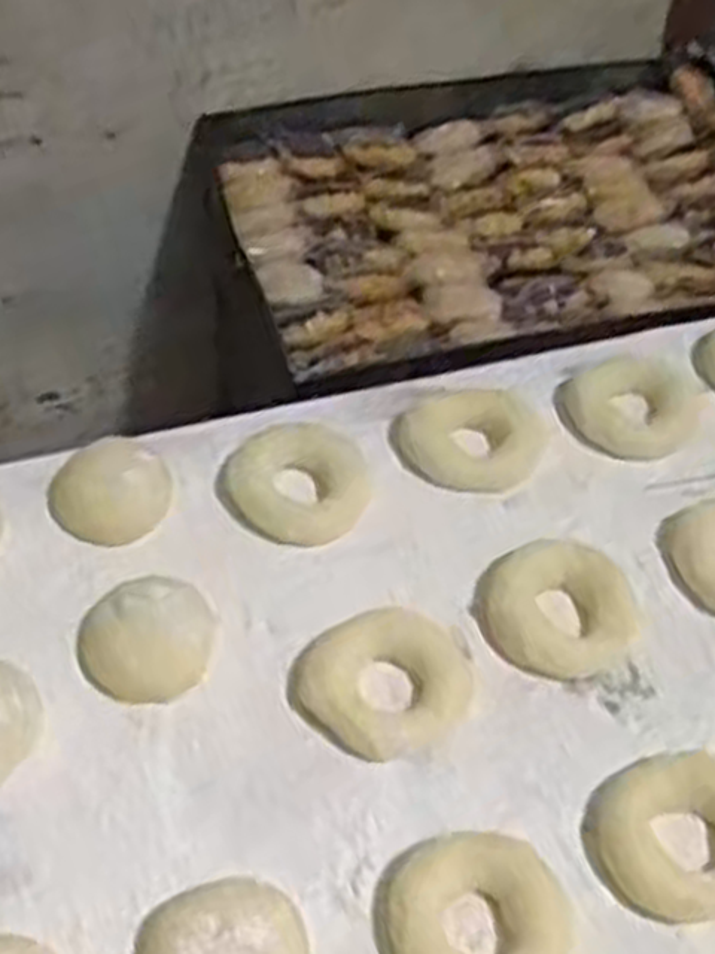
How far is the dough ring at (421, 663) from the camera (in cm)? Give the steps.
Edge pixels: (318, 728), (451, 636)
Real size ≈ 7.6 cm
Size in pixels = sqrt((451 - 318)^2 + (728 - 636)^2) = 162 px
Focal length ≈ 1200 px
Distance from the camera = focal length * real size / size in pixels = 1200 * 7.6 / 162 = 56.3 cm
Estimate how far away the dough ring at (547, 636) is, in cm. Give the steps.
Edge pixels: (476, 610), (636, 610)
Real size ≈ 8.0 cm
Size in pixels = 636 - 476 = 160 px
Distance from the camera = focal length * real size / size in pixels = 1200 * 8.0 / 160 = 60.0 cm
